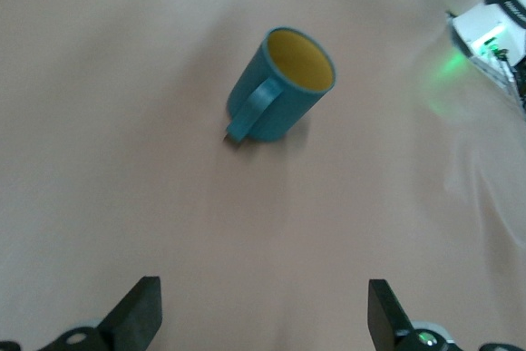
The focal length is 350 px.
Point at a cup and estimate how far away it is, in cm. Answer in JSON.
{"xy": [289, 94], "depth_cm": 31.6}
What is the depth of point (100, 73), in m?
0.324
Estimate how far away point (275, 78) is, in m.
0.308
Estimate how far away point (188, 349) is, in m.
0.250
